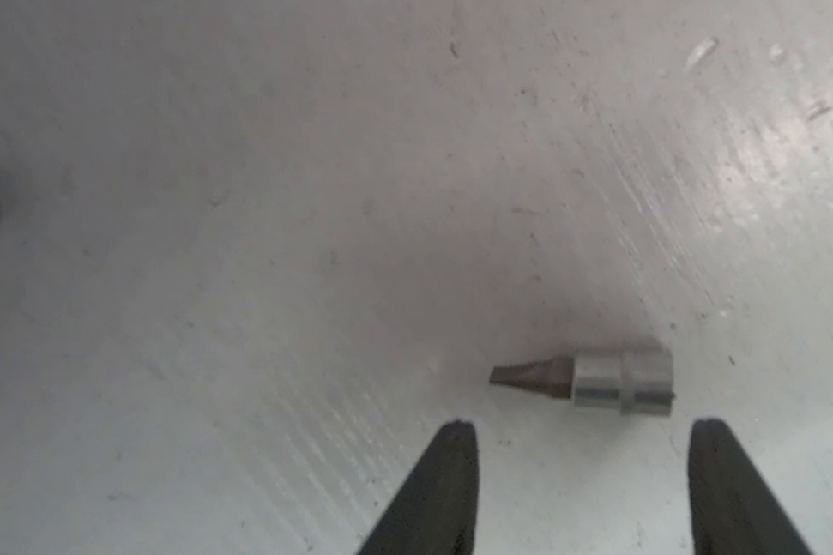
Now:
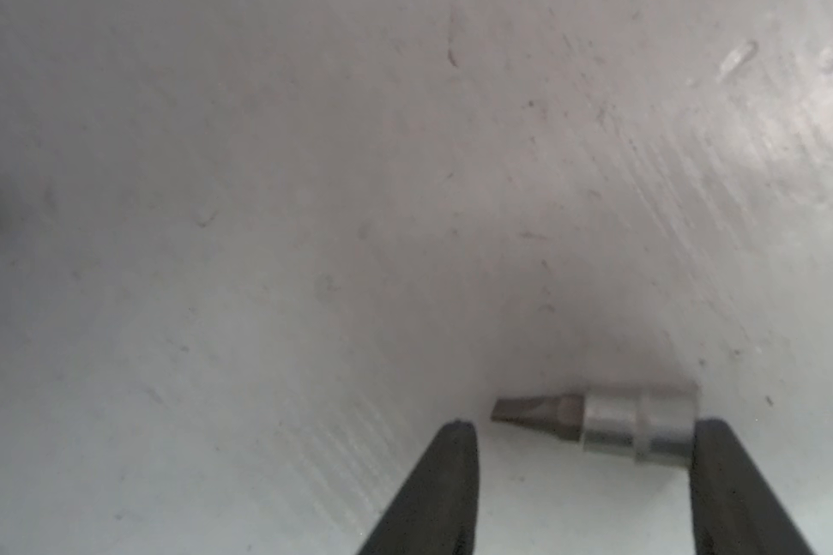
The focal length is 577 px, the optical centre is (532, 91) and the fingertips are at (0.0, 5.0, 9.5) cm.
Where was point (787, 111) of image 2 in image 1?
[744, 98]
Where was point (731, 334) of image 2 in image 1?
[698, 299]
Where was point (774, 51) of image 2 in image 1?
[732, 46]
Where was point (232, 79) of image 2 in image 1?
[250, 67]
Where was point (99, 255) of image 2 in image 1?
[112, 234]
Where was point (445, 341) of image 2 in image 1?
[441, 311]
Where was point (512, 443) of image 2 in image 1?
[502, 408]
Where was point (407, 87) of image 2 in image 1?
[412, 75]
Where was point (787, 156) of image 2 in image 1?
[745, 138]
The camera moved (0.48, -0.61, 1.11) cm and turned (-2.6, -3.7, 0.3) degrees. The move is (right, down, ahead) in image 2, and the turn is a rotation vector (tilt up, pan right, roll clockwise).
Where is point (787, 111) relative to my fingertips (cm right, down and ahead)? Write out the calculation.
Match in image 1: (744, 98)
Lens distortion: small
Corrected for the turn = (744, 98) rotated by (2.6, 3.7, -0.3) degrees = (787, 70)
Shift in y = 70 − 111 = -41 px
Pixels from centre = 70 − 91 = -21 px
Depth = (focal length × move down − pixels from centre × move ahead) / shift = (577 × (-0.61) − (-21) × 1.11) / (-41) = (-351.97 − (-23.31)) / (-41) = -328.66 / (-41) = 8.0 cm
Right of the camera = (x − centre x) × depth / focal length = (787 − 532) × 8.0 / 577 = 3.5 cm
Down from the camera = (y − centre y) × depth / focal length = (111 − 91) × 8.0 / 577 = 0.3 cm
From the fingertips = (right, down, depth) − fingertips = (3.5, 0.3, 8.0) − (0.0, 5.0, 9.5) = (3.5, -4.7, -1.5) cm
Between the fingers? no
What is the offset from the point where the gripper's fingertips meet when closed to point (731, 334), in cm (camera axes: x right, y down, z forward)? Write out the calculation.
Match in image 1: (698, 299)
Lens distortion: small
Corrected for the turn = (698, 299) rotated by (2.6, 3.7, -0.3) degrees = (737, 273)
Shift in y = 273 − 334 = -61 px
Pixels from centre = 273 − 91 = 182 px
Depth = (focal length × move down − pixels from centre × move ahead) / shift = (577 × (-0.61) − 182 × 1.11) / (-61) = (-351.97 − 202.02) / (-61) = -553.99 / (-61) = 9.1 cm
Right of the camera ≈ 3.1 cm
Down from the camera ≈ 3.6 cm
From the fingertips = (right, down, depth) − fingertips = (3.1, 3.6, 9.1) − (0.0, 5.0, 9.5) = (3.1, -1.4, -0.4) cm
Between the fingers? maybe
